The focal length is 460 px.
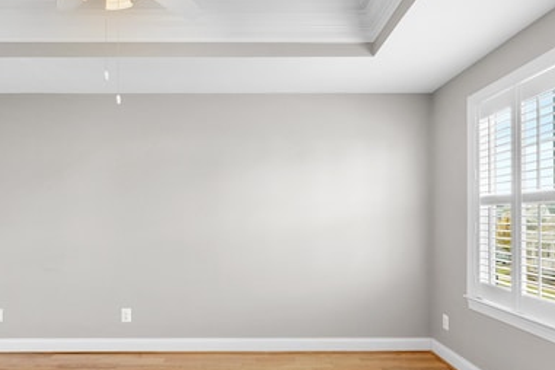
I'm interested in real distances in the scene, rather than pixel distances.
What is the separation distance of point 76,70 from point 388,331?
3.44m

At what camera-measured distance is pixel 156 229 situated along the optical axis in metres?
4.17

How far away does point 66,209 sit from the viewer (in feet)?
13.5

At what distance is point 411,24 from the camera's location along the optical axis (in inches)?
114

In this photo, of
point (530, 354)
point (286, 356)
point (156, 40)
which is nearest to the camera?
point (530, 354)

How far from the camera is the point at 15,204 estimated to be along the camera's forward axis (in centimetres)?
410

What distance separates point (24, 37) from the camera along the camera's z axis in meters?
3.30

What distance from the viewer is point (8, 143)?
13.5 ft

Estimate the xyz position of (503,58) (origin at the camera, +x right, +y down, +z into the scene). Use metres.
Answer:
(1.46, -0.81, 3.19)

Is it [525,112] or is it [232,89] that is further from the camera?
[232,89]

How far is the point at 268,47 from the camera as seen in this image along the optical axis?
133 inches

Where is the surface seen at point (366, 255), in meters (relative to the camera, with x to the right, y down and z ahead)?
(0.81, 0.66, 4.25)

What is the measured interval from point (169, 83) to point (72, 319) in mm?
2289

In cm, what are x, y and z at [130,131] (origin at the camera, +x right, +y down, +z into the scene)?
(-135, -48, 421)

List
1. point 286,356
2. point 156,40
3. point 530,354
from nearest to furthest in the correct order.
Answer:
point 530,354, point 156,40, point 286,356

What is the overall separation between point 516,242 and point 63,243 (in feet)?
12.0

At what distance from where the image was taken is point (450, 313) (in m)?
3.85

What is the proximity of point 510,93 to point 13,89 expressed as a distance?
392 cm

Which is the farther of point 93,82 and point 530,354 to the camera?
point 93,82

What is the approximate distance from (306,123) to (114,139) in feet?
5.76

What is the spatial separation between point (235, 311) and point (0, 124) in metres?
2.72

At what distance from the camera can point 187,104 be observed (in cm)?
425

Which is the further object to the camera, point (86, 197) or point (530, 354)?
point (86, 197)
